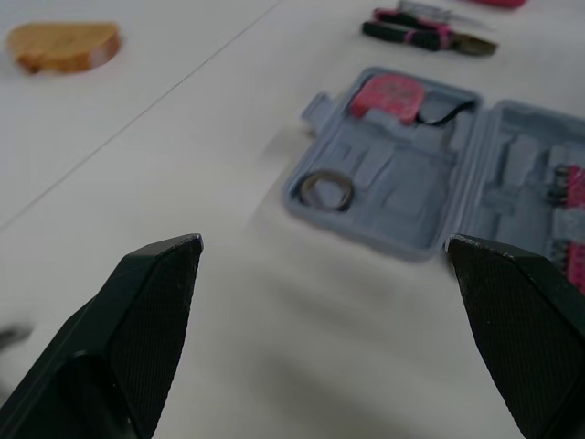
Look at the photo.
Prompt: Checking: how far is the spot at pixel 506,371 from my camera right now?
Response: 7.5cm.

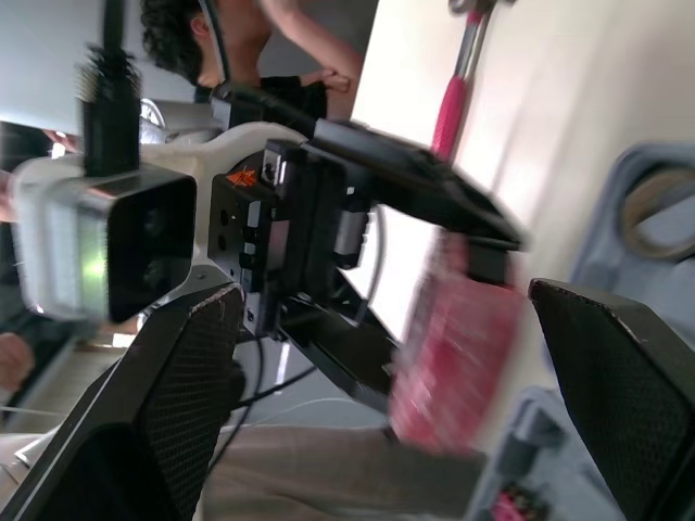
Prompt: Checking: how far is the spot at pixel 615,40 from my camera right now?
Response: 22.5cm.

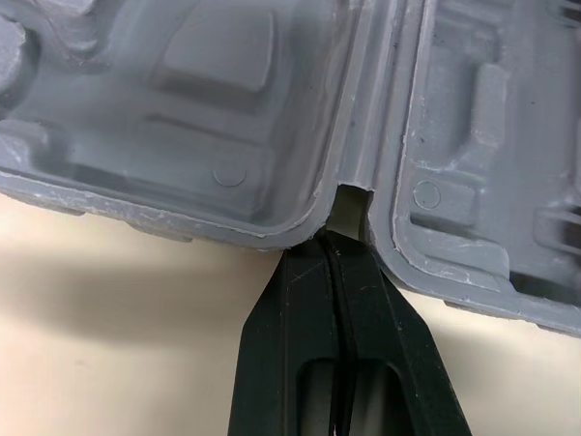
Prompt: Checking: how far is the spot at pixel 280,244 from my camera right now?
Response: 7.9cm.

